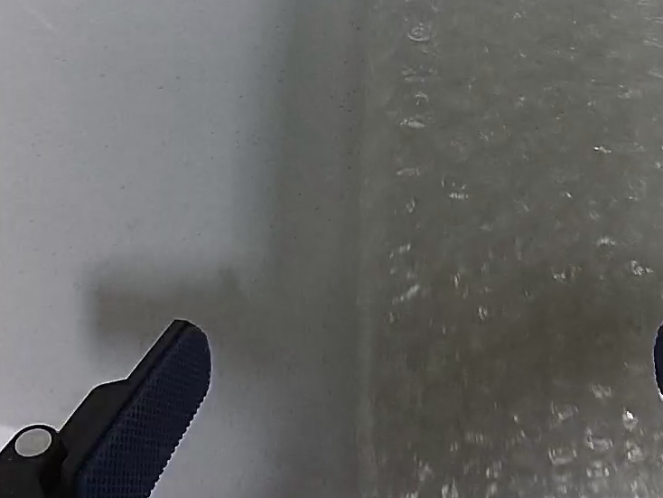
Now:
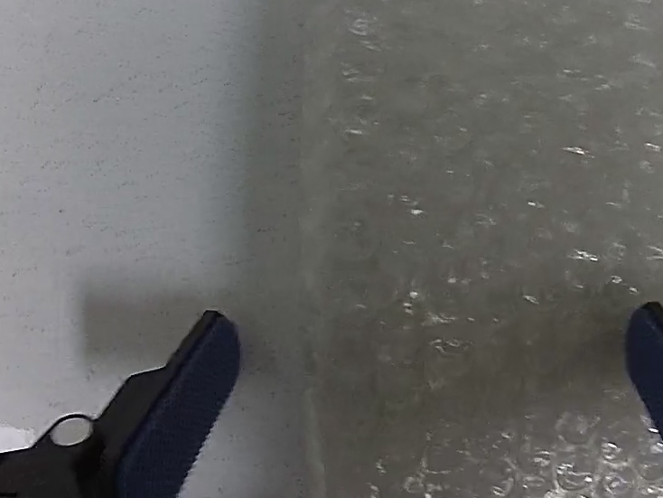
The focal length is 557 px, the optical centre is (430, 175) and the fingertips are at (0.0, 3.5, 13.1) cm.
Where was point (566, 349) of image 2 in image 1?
[588, 324]
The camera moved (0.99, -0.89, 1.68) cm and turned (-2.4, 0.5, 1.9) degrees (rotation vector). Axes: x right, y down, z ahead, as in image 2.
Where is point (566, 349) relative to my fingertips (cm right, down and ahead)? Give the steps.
Match in image 1: (588, 324)
Lens distortion: small
Corrected for the turn = (588, 324) rotated by (2.4, -0.5, -1.9) degrees = (586, 294)
Disparity in y = 294 - 349 = -55 px
Pixels from centre = 294 - 175 = 119 px
Depth = (focal length × move down - pixels from centre × move ahead) / disparity = (557 × (-0.89) - 119 × 1.68) / (-55) = (-495.73 - 199.92) / (-55) = -695.65 / (-55) = 12.6 cm
Right of the camera ≈ 3.3 cm
Down from the camera ≈ 4.2 cm
Offset = (right, down, depth) - fingertips = (3.3, 4.2, 12.6) - (0.0, 3.5, 13.1) = (3.3, 0.7, -0.5) cm
Would closing now pinch that exact spot? maybe
